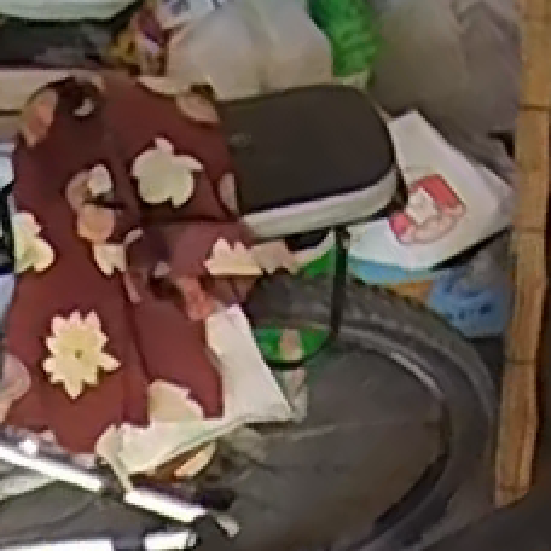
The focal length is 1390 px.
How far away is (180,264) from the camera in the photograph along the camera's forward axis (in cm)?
111.8

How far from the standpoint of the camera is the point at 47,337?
1134mm

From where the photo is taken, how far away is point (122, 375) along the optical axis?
1135 mm

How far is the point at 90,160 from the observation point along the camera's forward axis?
1.141 metres

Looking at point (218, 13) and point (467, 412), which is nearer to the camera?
point (467, 412)

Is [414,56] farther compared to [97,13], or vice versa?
[414,56]

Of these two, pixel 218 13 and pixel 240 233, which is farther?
pixel 218 13

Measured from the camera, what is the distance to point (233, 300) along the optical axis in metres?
1.150

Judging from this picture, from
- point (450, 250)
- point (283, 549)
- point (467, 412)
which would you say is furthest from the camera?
point (450, 250)

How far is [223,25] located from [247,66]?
6.0cm

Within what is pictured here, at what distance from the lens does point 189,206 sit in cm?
113.6

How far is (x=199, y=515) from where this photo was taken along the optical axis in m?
1.461

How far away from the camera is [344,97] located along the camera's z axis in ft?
3.941

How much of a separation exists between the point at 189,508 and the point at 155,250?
0.444 metres

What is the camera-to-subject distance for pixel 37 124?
1179 millimetres

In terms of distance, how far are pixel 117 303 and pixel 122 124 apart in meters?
0.157

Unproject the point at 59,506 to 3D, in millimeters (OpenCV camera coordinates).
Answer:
(-239, 256, 1561)

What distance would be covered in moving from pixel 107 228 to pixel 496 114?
3.017 ft

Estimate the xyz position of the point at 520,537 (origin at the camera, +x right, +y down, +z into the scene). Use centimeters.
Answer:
(21.8, 23.3, 122.4)

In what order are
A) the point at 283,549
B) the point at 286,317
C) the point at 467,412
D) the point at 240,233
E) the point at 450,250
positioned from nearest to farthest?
the point at 240,233 < the point at 286,317 < the point at 467,412 < the point at 283,549 < the point at 450,250

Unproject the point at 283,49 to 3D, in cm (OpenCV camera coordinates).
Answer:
(1.1, -28.8, 176.9)

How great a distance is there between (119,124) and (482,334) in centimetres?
93.5

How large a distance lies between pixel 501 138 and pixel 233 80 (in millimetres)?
420
